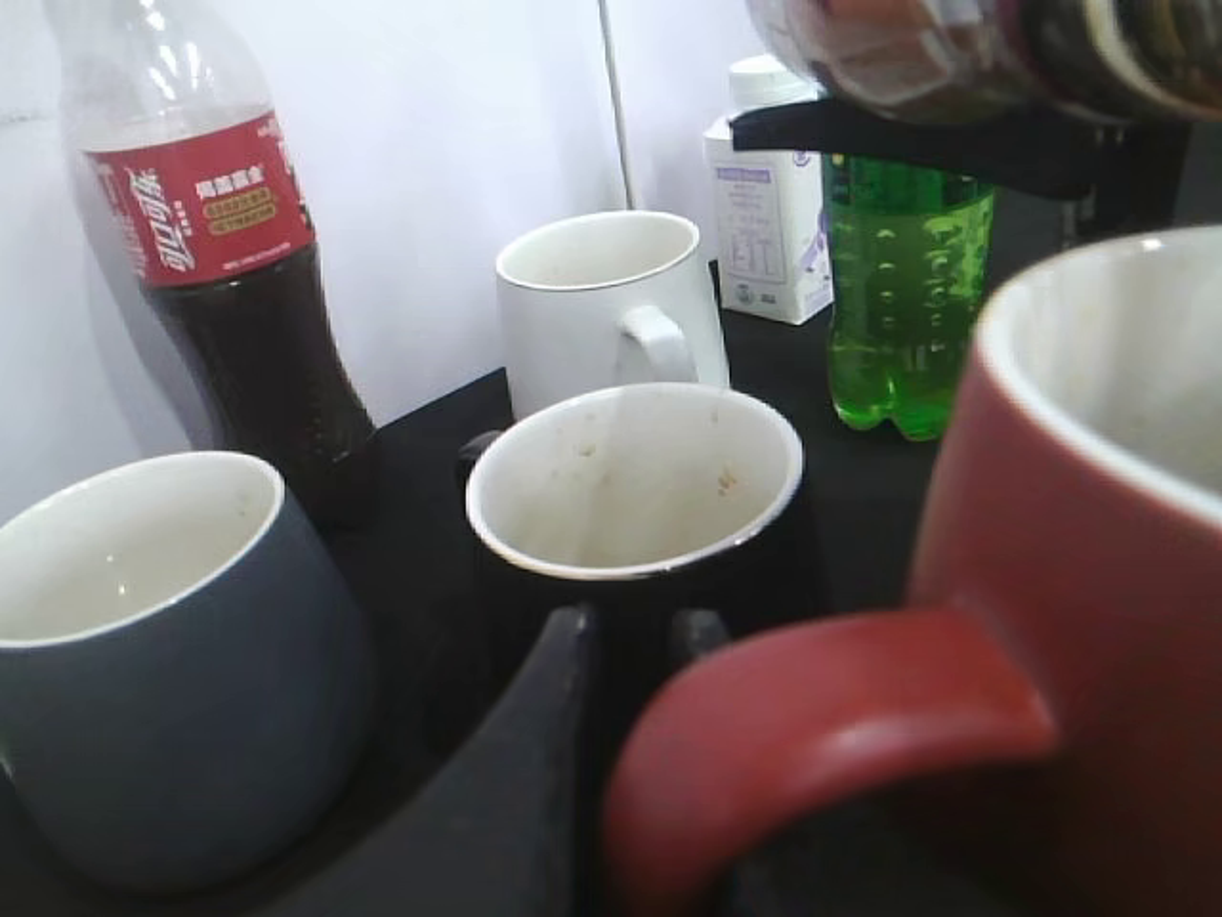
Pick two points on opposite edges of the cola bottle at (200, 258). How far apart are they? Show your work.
True span: about 5.8 cm
Opposite edges: (138, 279), (312, 222)
Span in the image = sqrt((312 - 138)^2 + (279 - 222)^2) = 183 px
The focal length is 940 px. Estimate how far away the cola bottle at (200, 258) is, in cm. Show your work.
Depth = focal length * true span / span in the image = 940 * 5.8 / 183 = 29.8 cm
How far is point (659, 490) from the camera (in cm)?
25.8
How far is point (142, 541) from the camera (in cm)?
26.3
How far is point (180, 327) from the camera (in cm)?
32.0
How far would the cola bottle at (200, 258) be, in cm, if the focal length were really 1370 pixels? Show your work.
Depth = focal length * true span / span in the image = 1370 * 5.8 / 183 = 43.4 cm
